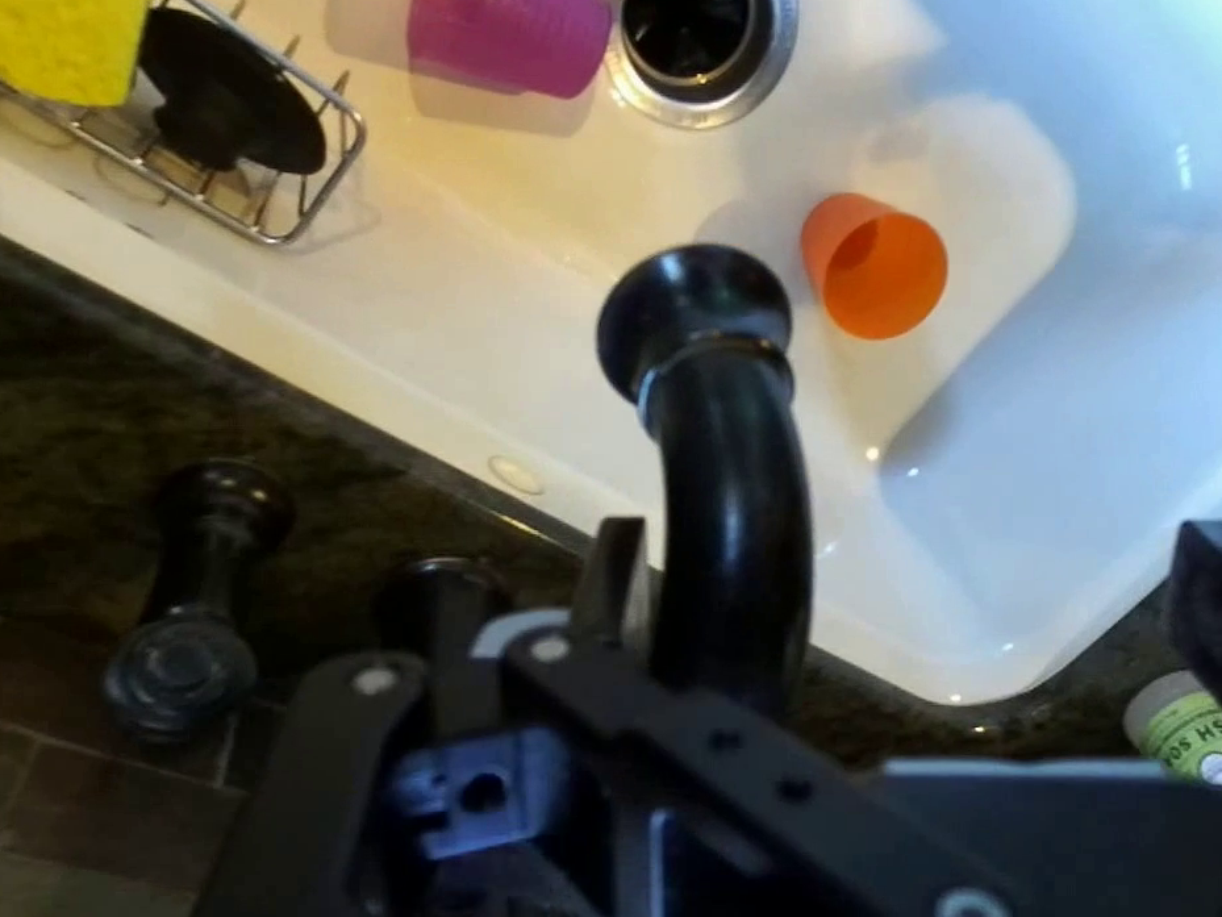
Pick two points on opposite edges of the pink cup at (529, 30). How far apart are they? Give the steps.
Physical size ≈ 9.7 cm
Endpoints: (407, 20), (608, 38)
Size in pixels = √((608 − 407)² + (38 − 20)²) = 202 px
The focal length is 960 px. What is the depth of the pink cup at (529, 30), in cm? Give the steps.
Distance from the camera = focal length × physical size / size in pixels = 960 × 9.7 / 202 = 46.1 cm
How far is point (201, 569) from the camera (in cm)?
33.3
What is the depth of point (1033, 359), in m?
0.647
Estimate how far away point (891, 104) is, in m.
0.576
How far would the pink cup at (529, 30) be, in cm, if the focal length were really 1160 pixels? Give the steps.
Distance from the camera = focal length × physical size / size in pixels = 1160 × 9.7 / 202 = 55.7 cm
